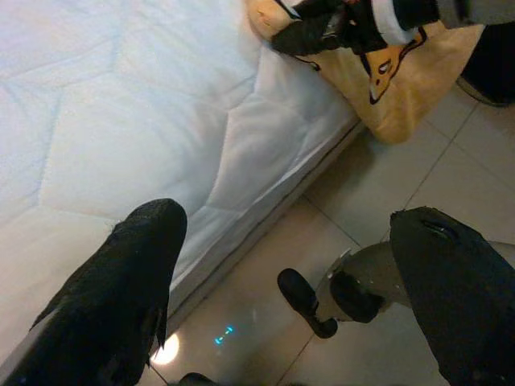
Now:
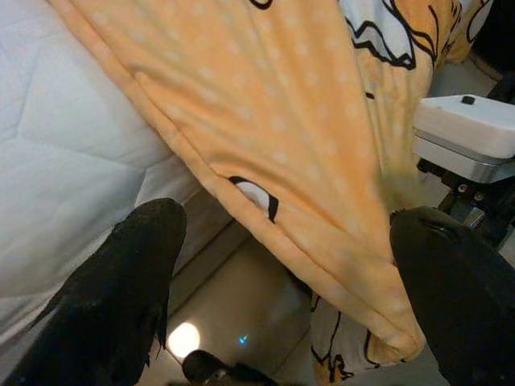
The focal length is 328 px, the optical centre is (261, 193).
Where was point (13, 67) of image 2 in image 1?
[30, 124]
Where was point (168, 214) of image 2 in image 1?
on the gripper
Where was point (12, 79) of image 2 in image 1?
[30, 138]
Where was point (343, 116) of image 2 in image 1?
hidden
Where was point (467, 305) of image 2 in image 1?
on the gripper
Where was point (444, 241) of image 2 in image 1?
on the gripper
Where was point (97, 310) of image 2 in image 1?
on the gripper
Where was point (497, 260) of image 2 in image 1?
on the gripper
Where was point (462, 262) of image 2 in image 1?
on the gripper
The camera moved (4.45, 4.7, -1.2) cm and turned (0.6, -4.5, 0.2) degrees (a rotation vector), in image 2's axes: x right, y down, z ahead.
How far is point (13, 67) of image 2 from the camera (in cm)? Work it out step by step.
Match in image 1: (30, 124)
Lens distortion: small
Corrected for the turn = (30, 124) rotated by (-0.6, 4.5, -0.2) degrees = (67, 132)
Parallax in y = 132 - 67 = 65 px
Pixels from centre = 132 - 193 = -61 px
Depth = (focal length × move down - pixels from centre × move ahead) / parallax = (328 × 4.7 - (-61) × (-1.2)) / 65 = (1541.6 - 73.2) / 65 = 1468.4 / 65 = 22.6 cm
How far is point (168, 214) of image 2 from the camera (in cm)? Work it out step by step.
Match in image 1: it moves with the camera, so can't triangulate
Estimated depth ≈ 9.0 cm
